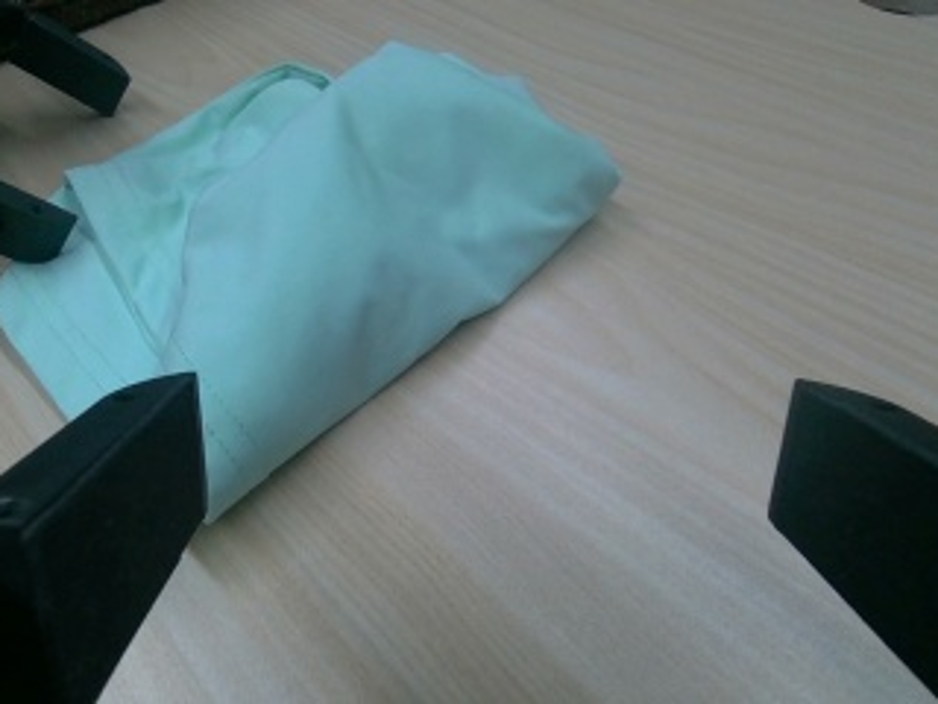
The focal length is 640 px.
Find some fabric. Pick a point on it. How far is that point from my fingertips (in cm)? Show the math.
Where the fingertips would meet: pixel (474, 389), depth ≈ 11.2 cm
Fabric: pixel (344, 209), depth ≈ 16.5 cm
Forward = object depth − fingertip depth = 16.5 − 11.2 = 5.3 cm
Right of the fingertips ≈ -2.9 cm
Down from the fingertips ≈ -4.3 cm
Straight-line distance = √(forward² + right² + down²) = √(5.3² + (-2.9)² + (-4.3)²) = 7.4 cm
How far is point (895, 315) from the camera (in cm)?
18.4
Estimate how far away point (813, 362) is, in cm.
17.6
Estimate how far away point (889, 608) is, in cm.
7.5
